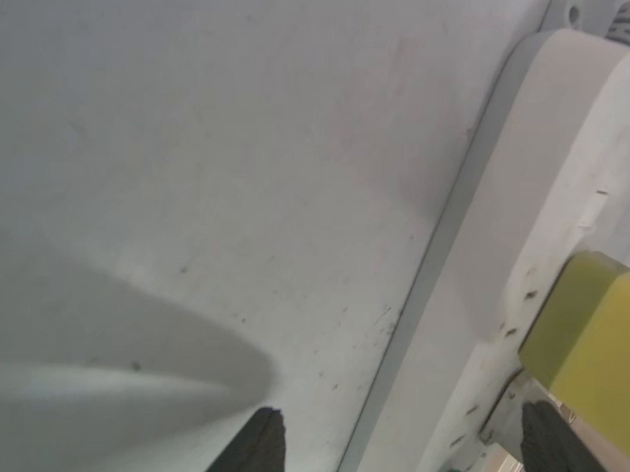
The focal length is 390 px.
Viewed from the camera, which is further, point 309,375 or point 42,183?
point 309,375

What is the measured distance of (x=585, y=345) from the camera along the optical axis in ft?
0.39

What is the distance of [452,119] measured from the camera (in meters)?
0.09

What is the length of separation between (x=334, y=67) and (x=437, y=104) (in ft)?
0.10

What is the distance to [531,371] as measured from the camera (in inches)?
5.24

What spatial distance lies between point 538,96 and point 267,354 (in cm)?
8.8

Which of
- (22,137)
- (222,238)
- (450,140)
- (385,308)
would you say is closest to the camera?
(22,137)

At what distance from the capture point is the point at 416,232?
11.0 cm

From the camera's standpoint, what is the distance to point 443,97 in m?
0.09

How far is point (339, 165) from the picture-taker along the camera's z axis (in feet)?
0.27

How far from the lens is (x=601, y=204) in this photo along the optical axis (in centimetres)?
11.8

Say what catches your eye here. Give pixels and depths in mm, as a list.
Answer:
- power strip (568, 134): 83 mm

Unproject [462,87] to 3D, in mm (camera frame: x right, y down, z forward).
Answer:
(36, -33, 88)

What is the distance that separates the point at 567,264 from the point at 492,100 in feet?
0.21

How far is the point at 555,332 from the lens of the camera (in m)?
0.12

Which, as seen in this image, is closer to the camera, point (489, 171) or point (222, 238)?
point (222, 238)

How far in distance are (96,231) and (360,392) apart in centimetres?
10.2

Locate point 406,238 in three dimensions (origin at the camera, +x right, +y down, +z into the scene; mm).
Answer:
(26, 0, 108)
